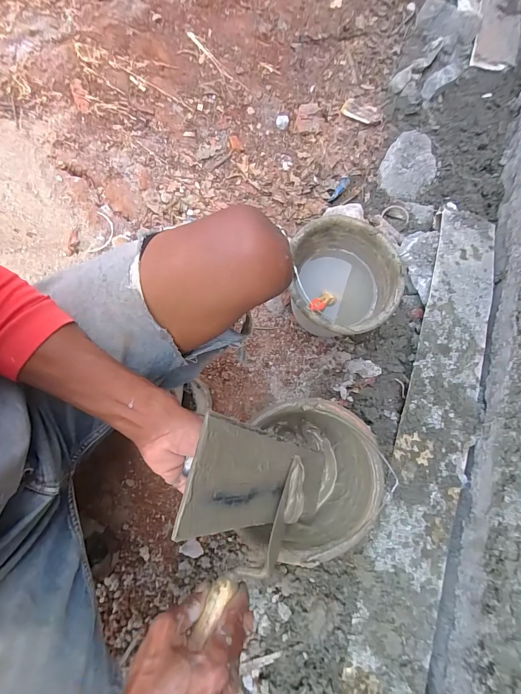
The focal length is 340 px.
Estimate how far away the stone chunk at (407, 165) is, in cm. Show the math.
Opposite edges: (412, 130), (412, 201)
Physical span ≈ 20.1 cm
Apparent span = 201 - 130 = 71 px
Distance from the camera = focal length × physical span / apparent span = 340 × 20.1 / 71 = 96.3 cm
